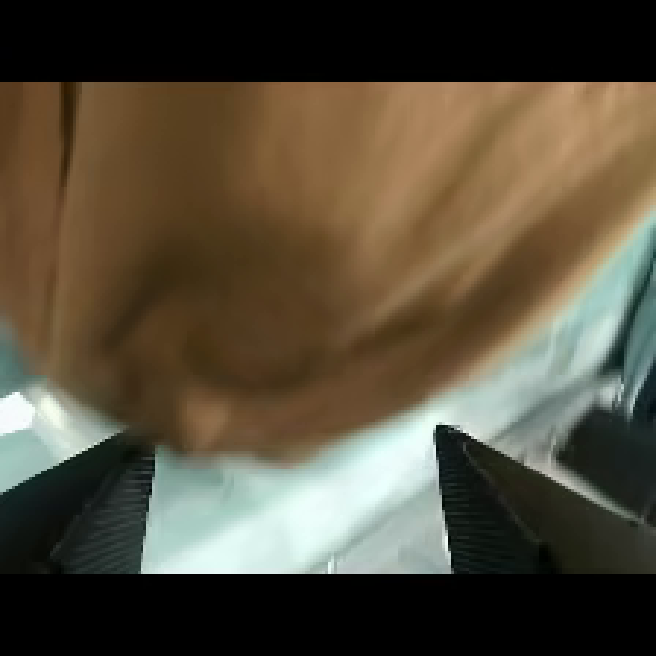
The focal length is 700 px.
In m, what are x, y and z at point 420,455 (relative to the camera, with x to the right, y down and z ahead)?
(0.058, 0.059, 0.357)

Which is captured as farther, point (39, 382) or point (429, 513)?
point (429, 513)

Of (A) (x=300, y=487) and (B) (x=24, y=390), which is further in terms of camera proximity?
(A) (x=300, y=487)

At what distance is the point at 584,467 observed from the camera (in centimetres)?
52.2

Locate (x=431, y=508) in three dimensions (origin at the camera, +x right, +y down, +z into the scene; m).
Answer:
(0.071, 0.094, 0.393)

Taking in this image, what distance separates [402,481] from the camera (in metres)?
0.351

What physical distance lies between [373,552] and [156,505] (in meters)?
0.174

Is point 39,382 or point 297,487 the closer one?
point 39,382

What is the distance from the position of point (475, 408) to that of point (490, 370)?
2.3 cm

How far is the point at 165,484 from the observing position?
0.210 meters

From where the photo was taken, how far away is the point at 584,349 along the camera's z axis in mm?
532

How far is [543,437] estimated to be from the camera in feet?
1.699

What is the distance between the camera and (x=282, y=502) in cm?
26.7

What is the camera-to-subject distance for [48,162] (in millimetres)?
144

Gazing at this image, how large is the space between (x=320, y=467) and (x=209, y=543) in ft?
0.198

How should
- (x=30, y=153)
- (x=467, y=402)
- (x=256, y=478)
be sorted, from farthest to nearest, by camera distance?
(x=467, y=402) → (x=256, y=478) → (x=30, y=153)

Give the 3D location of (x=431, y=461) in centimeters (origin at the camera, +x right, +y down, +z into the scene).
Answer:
(6.7, 6.4, 37.1)

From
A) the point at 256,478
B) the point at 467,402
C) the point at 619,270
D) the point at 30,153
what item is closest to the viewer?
the point at 30,153

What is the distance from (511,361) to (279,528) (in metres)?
0.199

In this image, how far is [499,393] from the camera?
16.43 inches

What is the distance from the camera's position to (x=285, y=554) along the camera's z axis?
284 millimetres

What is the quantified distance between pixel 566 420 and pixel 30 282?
0.481 m

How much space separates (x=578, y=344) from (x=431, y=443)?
8.27 inches
